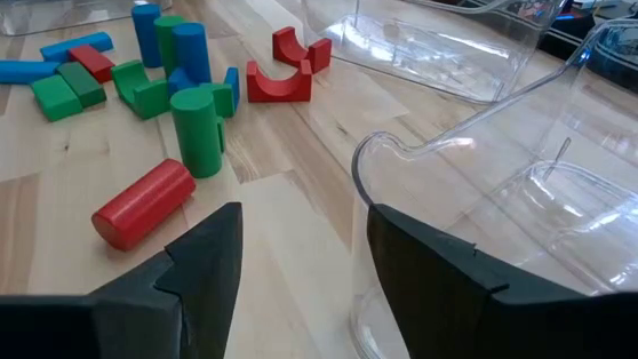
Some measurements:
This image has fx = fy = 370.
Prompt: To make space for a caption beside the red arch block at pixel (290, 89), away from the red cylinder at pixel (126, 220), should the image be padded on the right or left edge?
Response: Right.

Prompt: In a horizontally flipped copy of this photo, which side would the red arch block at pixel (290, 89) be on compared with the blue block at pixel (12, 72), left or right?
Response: Left.

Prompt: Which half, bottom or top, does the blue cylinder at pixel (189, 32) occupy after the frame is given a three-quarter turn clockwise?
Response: Bottom.

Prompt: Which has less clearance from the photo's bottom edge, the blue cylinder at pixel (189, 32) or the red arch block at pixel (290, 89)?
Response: The red arch block.

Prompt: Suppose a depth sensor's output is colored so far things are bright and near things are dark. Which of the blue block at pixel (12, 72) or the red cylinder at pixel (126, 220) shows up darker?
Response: The red cylinder.

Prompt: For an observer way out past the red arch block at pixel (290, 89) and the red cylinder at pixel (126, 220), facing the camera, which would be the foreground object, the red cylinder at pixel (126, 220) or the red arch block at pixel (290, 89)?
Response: The red arch block.

